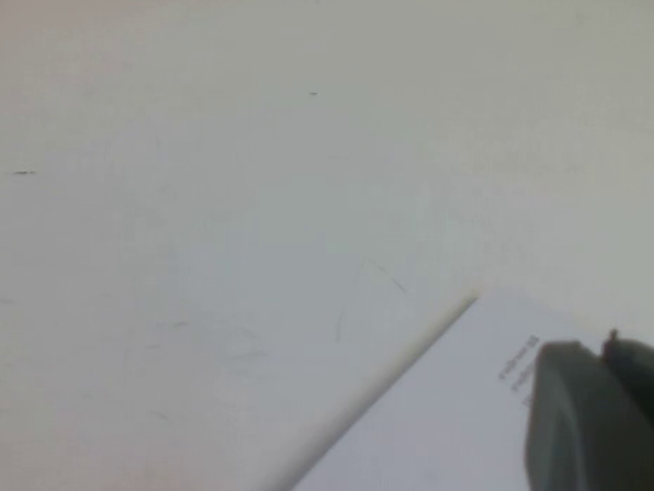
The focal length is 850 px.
<question>camera to the point at 623,407 distance pls
(in centimeters)</question>
<answer>9.6</answer>
<question>camera to the point at 571,484 distance pls
(in centimeters)</question>
<answer>10.3</answer>
<question>camera to the point at 598,396 distance pls
(in centimeters)</question>
<answer>9.8</answer>
<question>camera to the point at 440,170 distance pls
(in centimeters)</question>
<answer>36.1</answer>
<question>camera to the point at 297,194 distance pls
(in centimeters)</question>
<answer>34.0</answer>
<question>camera to the point at 334,44 distance pls
(in centimeters)</question>
<answer>43.2</answer>
